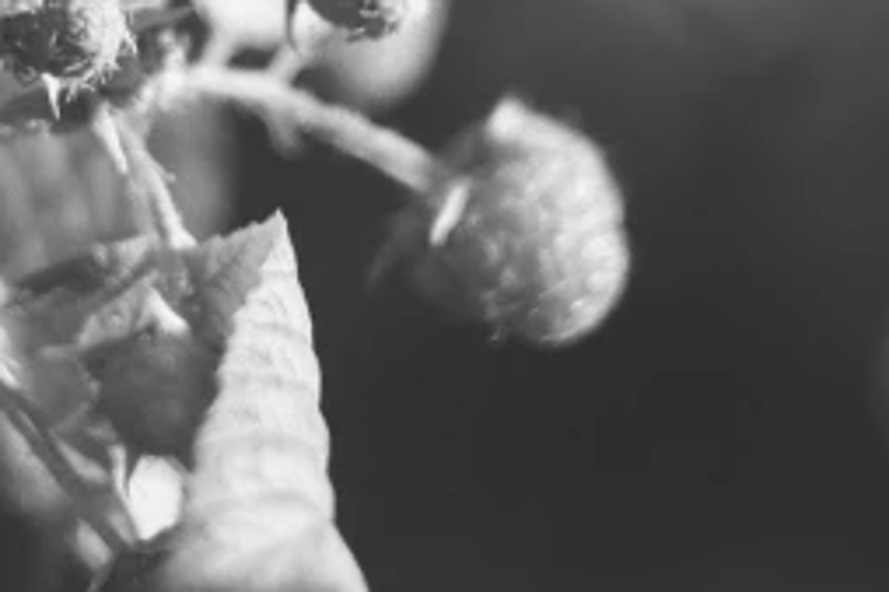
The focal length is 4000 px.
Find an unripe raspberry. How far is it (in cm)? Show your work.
Position in the image: (519, 232)
Edge pixels: (474, 127), (568, 341)
Apparent span = √((568 − 474)² + (341 − 127)²) = 234 px
Actual span ≈ 1.7 cm
Distance from the camera = focal length × actual span / apparent span = 4000 × 1.7 / 234 = 29.1 cm
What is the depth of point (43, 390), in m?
0.276
